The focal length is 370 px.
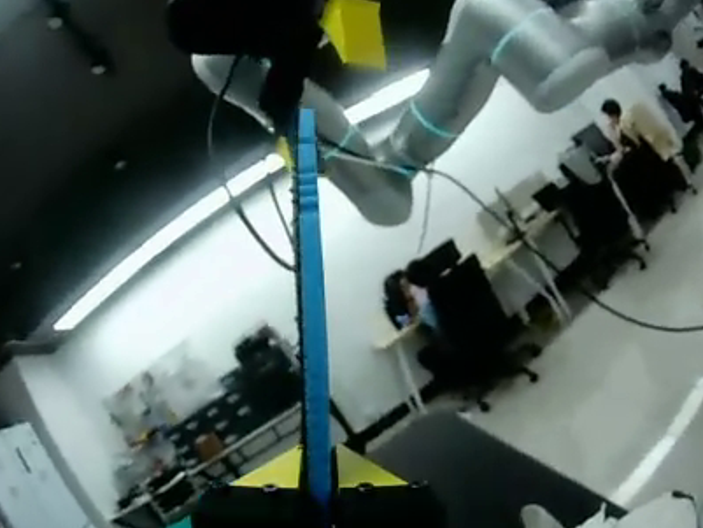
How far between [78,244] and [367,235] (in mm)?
2734

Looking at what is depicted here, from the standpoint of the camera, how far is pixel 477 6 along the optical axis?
346 millimetres

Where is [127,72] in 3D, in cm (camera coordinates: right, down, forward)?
(-147.2, -136.1, 194.0)

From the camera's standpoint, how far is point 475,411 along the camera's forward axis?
7.556 feet

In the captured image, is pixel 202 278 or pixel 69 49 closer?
pixel 69 49

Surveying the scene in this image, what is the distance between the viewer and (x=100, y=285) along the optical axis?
102.14 inches

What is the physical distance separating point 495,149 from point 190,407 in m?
3.92

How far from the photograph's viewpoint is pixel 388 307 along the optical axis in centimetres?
303.4

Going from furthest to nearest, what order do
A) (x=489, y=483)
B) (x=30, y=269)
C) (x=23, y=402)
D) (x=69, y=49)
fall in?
(x=30, y=269) → (x=23, y=402) → (x=69, y=49) → (x=489, y=483)

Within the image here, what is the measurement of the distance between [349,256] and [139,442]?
2.69 m

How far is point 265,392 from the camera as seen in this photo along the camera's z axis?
265.2 centimetres

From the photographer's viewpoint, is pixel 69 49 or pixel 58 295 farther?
pixel 58 295

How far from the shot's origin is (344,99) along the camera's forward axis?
124.46 inches

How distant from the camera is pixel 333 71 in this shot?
3.19 meters

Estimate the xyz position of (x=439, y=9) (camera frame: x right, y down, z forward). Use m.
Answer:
(1.037, -2.929, 3.425)

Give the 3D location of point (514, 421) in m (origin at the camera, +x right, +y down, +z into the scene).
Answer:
(0.969, 0.886, 1.869)

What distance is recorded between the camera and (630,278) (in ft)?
7.75

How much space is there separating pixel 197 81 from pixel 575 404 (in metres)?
3.41

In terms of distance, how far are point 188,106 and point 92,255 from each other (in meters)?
1.60

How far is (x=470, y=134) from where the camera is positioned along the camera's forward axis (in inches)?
141.67

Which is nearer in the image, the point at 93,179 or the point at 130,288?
the point at 93,179

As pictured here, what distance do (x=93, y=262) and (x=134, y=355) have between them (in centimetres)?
97.5

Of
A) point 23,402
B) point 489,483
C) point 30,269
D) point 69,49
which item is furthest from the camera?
point 30,269
